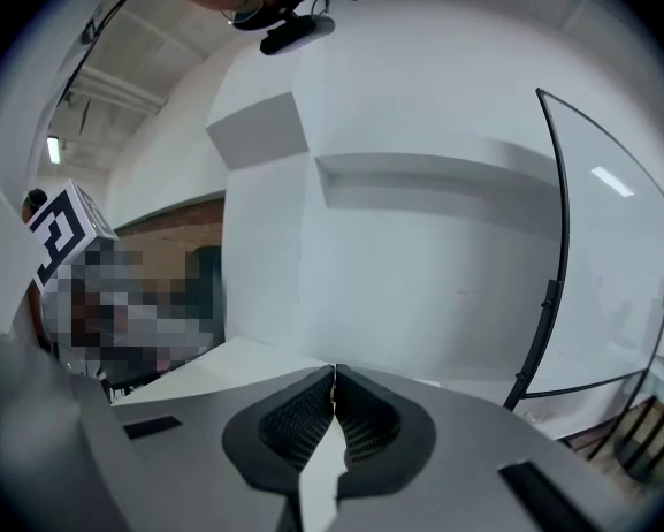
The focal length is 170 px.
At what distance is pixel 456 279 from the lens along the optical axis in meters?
0.561

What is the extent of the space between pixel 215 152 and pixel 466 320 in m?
1.385

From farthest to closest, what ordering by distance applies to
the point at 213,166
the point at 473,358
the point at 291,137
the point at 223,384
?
the point at 213,166, the point at 473,358, the point at 291,137, the point at 223,384

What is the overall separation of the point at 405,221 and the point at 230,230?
2.230 feet

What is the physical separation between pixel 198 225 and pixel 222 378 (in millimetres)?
990

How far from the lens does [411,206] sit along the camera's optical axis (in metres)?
0.597

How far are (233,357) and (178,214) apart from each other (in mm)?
1186

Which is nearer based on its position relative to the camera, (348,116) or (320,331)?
(348,116)

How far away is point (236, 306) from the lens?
2.147ft

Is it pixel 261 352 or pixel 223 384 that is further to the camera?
pixel 261 352

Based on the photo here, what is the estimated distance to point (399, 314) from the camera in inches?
24.83

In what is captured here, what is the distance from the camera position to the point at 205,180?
29.61 inches

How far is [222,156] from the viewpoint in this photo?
58.7 centimetres

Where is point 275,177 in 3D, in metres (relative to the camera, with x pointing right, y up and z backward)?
(-0.196, 0.309, -0.562)

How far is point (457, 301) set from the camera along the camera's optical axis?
1.842 ft

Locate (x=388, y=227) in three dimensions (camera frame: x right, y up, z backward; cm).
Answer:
(21.0, 14.6, -62.8)

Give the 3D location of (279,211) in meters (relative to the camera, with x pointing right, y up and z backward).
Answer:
(-0.177, 0.185, -0.562)

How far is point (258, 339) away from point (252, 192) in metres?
0.564

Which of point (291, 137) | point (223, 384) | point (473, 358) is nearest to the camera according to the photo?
point (223, 384)

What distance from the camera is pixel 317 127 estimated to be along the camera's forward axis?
0.530 meters

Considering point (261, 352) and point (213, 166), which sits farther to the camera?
point (213, 166)

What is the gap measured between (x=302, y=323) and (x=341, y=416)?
0.538 meters

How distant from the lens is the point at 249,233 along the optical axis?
0.610 meters
